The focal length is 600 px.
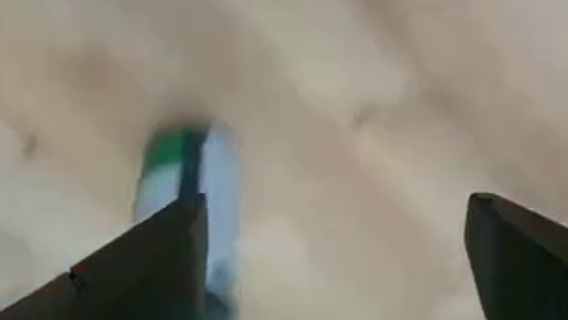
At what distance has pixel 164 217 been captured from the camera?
0.096 meters

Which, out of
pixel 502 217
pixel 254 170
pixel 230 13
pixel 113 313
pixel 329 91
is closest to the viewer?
pixel 113 313

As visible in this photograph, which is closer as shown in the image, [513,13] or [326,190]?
[513,13]

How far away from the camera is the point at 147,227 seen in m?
0.092

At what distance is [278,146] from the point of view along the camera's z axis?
223 millimetres

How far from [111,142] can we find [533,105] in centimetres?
15.4

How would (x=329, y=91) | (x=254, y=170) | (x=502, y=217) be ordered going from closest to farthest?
(x=502, y=217), (x=329, y=91), (x=254, y=170)

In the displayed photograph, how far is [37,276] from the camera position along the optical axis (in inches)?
10.40

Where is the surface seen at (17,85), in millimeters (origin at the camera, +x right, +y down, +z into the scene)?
(-89, -25, 199)

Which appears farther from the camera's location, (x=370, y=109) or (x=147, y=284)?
(x=370, y=109)

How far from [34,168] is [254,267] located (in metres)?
0.102

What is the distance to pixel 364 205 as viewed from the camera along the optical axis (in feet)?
0.805

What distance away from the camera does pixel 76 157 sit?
221mm

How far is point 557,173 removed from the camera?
0.239 meters

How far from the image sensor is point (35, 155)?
21.9 cm

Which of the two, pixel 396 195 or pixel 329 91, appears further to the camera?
pixel 396 195

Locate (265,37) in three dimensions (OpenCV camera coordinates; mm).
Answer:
(-6, -40, 192)

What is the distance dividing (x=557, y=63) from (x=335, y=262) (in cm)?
12.5

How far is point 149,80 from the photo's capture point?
20.0 centimetres

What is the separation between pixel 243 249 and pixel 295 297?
0.042 m

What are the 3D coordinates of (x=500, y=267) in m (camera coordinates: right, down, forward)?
(0.037, 0.018, 0.102)
